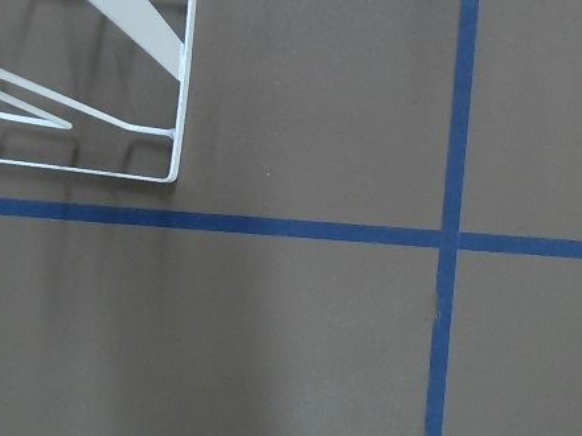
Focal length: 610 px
Q1. Where along the depth axis is pixel (505, 340), counting from the camera? Tell me briefly.
A1. About 0.340 meters.

Q2. Pixel (331, 193) — depth? Tell me briefly.
A2. The camera is 0.340 meters from pixel (331, 193).

Q3. Please tell me the depth of pixel (76, 16) as seen from the camera. Tell me briefly.
A3. The camera is 0.340 meters from pixel (76, 16).

Q4. the depth at pixel (44, 371)? Tell me briefly.
A4. That's 0.349 meters.

Q5. Report the depth value at pixel (222, 399). Tell me briefly.
A5. Estimated at 0.347 meters.

